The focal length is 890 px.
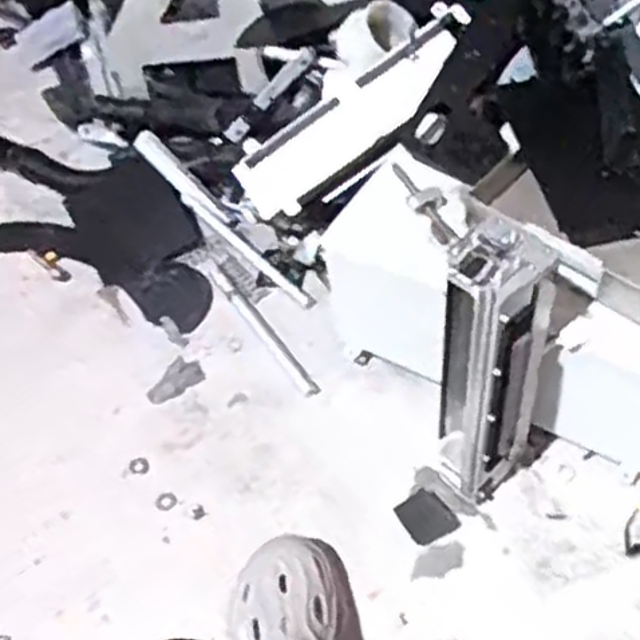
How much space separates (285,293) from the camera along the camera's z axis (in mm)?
1230

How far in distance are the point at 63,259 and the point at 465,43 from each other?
0.61m

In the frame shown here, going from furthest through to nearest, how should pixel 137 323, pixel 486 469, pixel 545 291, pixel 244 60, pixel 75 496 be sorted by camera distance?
pixel 244 60
pixel 137 323
pixel 75 496
pixel 486 469
pixel 545 291

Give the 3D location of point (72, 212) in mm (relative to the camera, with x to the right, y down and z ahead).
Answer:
(-344, -149, 1347)

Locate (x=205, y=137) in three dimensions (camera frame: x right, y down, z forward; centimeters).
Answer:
(-16.4, -26.8, 139.5)

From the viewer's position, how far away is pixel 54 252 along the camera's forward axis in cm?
131.3

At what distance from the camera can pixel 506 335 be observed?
791 mm

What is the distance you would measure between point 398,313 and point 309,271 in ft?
0.66

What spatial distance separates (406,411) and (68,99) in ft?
2.99

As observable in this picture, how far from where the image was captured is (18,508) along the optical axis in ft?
3.50

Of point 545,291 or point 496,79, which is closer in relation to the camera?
point 545,291

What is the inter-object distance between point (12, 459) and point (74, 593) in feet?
0.65

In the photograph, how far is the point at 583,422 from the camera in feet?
3.12

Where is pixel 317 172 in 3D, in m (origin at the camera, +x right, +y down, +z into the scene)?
(0.001, -0.186, 1.168)

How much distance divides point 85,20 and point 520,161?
3.093ft

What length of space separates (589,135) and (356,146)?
0.32 m

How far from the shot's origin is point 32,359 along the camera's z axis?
3.938ft

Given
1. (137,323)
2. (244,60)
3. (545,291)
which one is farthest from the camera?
(244,60)

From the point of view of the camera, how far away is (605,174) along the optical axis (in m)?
0.96

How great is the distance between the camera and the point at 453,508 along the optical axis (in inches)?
38.36

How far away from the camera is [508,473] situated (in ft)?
3.30

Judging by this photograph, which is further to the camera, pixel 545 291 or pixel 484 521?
pixel 484 521

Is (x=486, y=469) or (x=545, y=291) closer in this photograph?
(x=545, y=291)
